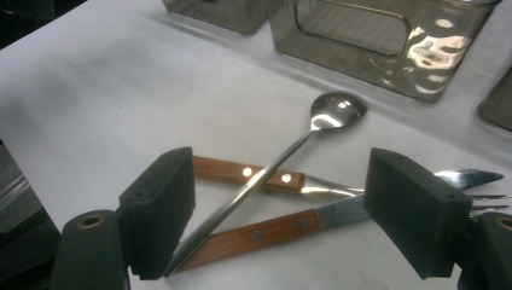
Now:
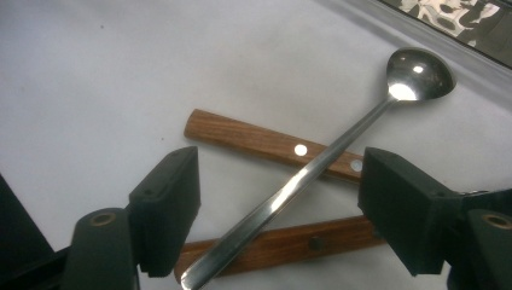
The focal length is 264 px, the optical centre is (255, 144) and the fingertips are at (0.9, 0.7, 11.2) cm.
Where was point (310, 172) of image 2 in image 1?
[253, 186]
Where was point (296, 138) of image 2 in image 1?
[245, 164]
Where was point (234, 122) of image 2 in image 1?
[203, 159]
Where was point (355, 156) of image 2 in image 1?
[285, 171]
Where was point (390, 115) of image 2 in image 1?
[319, 140]
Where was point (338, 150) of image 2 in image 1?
[273, 168]
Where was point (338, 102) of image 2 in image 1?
[279, 136]
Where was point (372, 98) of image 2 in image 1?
[304, 130]
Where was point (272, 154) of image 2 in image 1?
[227, 177]
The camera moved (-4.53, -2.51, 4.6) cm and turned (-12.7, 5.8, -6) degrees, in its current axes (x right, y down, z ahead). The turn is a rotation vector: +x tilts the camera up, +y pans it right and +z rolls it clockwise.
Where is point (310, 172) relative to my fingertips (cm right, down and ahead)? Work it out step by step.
In image 1: (253, 186)
Lens distortion: small
Without the rotation = (253, 186) rotated by (12.7, -5.8, 6) degrees = (225, 125)
Disparity in x = 225 - 310 = -85 px
Pixels from centre = 225 - 255 = -30 px
Depth = (focal length * move right - pixels from centre * move ahead) / disparity = (264 * (-4.53) - (-30) * 4.6) / (-85) = (-1195.92 - (-138)) / (-85) = -1057.92 / (-85) = 12.4 cm
Right of the camera = (x - centre x) * depth / focal length = (310 - 255) * 12.4 / 264 = 2.6 cm
Down from the camera = (y - centre y) * depth / focal length = (172 - 144) * 12.4 / 264 = 1.3 cm
From the fingertips = (right, down, depth) - fingertips = (2.6, 1.3, 12.4) - (0.9, 0.7, 11.2) = (1.7, 0.6, 1.2) cm
If I closed now, would that point be between the fingertips? maybe
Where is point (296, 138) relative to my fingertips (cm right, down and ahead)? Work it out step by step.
In image 1: (245, 164)
Lens distortion: small
Without the rotation = (245, 164) rotated by (12.7, -5.8, 6) degrees = (219, 103)
Disparity in x = 219 - 296 = -77 px
Pixels from centre = 219 - 255 = -36 px
Depth = (focal length * move right - pixels from centre * move ahead) / disparity = (264 * (-4.53) - (-36) * 4.6) / (-77) = (-1195.92 - (-165.6)) / (-77) = -1030.32 / (-77) = 13.4 cm
Right of the camera = (x - centre x) * depth / focal length = (296 - 255) * 13.4 / 264 = 2.1 cm
Down from the camera = (y - centre y) * depth / focal length = (138 - 144) * 13.4 / 264 = -0.3 cm
From the fingertips = (right, down, depth) - fingertips = (2.1, -0.3, 13.4) - (0.9, 0.7, 11.2) = (1.2, -1.0, 2.2) cm
If I closed now, would that point be between the fingertips? no
